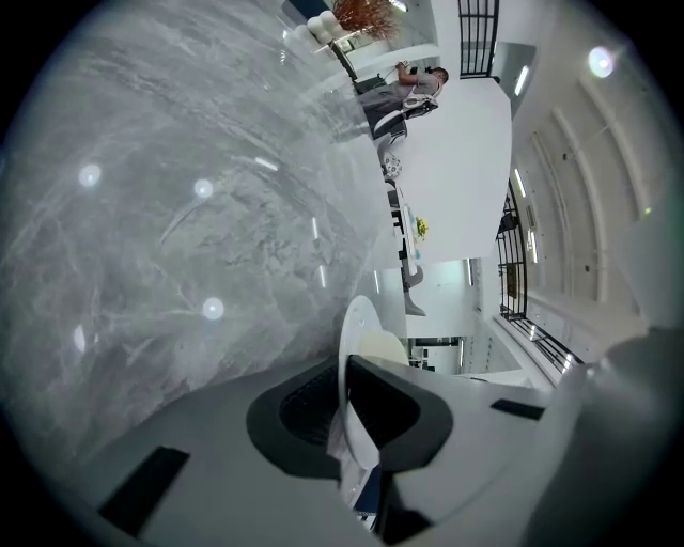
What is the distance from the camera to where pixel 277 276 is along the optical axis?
9.4cm

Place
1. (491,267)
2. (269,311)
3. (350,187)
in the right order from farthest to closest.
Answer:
1. (491,267)
2. (350,187)
3. (269,311)

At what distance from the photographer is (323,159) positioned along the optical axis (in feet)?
0.512

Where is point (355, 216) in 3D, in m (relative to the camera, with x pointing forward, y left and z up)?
(0.218, -0.016, 0.084)

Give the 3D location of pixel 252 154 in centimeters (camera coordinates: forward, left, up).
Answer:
(7.9, 5.7, 7.6)

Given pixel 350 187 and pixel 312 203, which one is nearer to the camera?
pixel 312 203

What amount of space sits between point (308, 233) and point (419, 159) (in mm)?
3385

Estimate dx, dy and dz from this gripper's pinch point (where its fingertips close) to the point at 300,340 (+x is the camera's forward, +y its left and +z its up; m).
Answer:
(-0.006, 0.037, 0.009)

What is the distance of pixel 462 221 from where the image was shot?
2.403 meters

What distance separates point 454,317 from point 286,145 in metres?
5.983

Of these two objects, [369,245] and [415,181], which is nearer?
[369,245]

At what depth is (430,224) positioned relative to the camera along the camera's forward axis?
2.658 metres

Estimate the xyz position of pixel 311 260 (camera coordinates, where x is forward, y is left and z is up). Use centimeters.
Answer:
(12.5, 2.5, 1.2)

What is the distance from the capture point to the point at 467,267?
417.2 cm

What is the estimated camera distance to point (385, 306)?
0.299m

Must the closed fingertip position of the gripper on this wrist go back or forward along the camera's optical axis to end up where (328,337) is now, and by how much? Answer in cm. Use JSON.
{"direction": "forward", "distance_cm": 2.1}

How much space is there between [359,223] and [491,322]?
508.9 cm

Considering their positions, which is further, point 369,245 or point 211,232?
point 369,245

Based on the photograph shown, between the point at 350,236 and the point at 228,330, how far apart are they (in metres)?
0.162

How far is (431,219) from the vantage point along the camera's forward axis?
262.3 cm

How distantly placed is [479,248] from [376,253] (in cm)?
318.8

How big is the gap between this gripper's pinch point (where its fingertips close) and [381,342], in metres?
0.050

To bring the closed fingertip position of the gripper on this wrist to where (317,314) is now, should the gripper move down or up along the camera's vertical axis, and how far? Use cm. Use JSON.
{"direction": "up", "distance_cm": 2.3}

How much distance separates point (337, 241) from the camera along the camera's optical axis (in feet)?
0.540

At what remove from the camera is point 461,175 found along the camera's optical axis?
7.172 ft

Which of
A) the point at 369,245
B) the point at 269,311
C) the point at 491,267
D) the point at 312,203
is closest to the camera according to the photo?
the point at 269,311

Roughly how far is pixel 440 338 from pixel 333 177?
668.5cm
